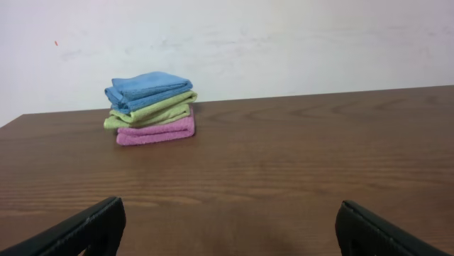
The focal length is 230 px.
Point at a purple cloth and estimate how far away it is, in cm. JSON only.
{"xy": [180, 129], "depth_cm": 47.3}
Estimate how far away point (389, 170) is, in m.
0.351
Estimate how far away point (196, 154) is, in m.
0.424
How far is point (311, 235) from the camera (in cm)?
26.7
